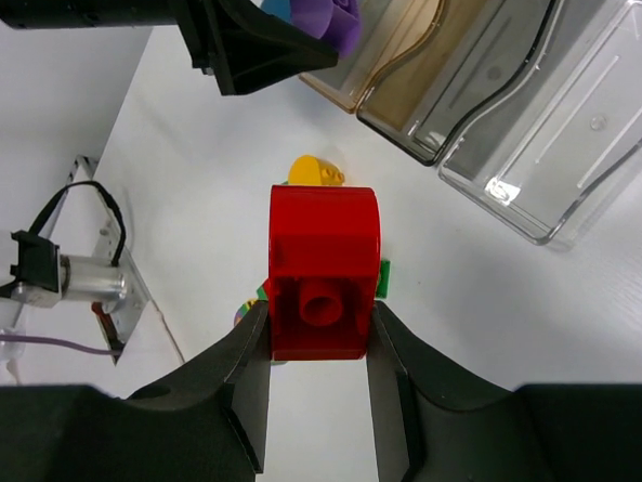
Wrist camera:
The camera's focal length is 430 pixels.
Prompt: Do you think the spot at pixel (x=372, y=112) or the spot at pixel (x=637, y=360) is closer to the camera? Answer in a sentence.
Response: The closer one is the spot at pixel (x=637, y=360).

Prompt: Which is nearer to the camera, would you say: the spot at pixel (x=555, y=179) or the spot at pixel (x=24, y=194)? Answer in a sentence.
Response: The spot at pixel (x=555, y=179) is nearer.

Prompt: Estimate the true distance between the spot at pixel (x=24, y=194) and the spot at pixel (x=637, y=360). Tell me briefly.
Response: Roughly 993 mm in a straight line.

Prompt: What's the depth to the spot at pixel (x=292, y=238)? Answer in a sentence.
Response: The camera is 120 mm from the spot at pixel (x=292, y=238).

